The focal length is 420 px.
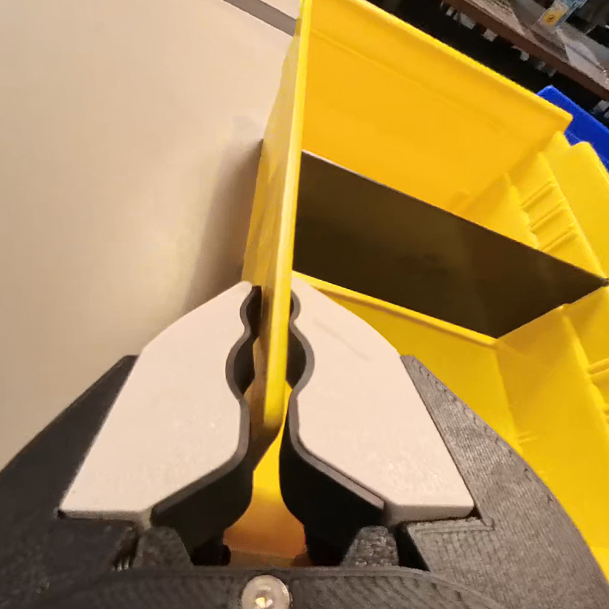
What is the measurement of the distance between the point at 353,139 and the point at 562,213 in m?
0.152

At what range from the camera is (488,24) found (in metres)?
1.551

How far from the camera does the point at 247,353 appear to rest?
101 millimetres

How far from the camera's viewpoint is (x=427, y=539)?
0.200 feet

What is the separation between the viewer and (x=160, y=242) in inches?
8.94

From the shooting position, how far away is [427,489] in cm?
6.8

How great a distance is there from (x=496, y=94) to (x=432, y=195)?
3.22 inches

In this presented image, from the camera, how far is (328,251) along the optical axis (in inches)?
9.31

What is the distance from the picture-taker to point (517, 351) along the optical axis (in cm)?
28.2

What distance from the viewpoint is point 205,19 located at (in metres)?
0.384

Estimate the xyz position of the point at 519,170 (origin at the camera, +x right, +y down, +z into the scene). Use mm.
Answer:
(165, -104, 342)

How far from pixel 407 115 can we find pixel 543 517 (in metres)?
0.303

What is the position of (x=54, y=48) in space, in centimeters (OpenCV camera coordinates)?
(-16.9, -17.1, 27.2)

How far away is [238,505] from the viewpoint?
0.243 feet

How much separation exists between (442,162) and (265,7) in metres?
0.281

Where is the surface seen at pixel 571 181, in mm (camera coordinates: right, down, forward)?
(180, -83, 302)
